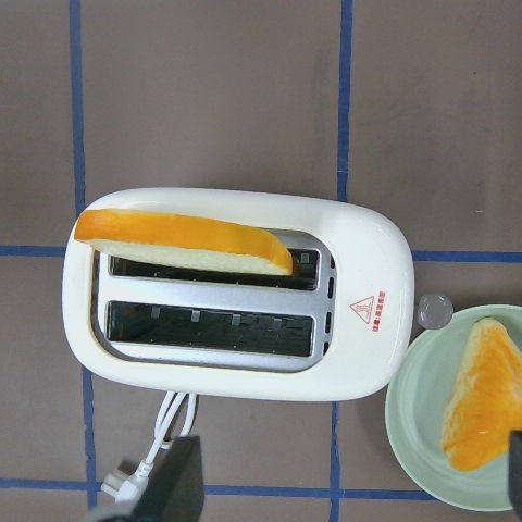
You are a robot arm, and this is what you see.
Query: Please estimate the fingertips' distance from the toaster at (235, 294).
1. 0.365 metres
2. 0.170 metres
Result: 2
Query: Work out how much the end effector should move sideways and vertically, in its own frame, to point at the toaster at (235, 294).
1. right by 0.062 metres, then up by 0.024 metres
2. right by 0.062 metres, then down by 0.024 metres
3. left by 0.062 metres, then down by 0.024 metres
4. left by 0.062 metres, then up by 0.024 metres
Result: 4
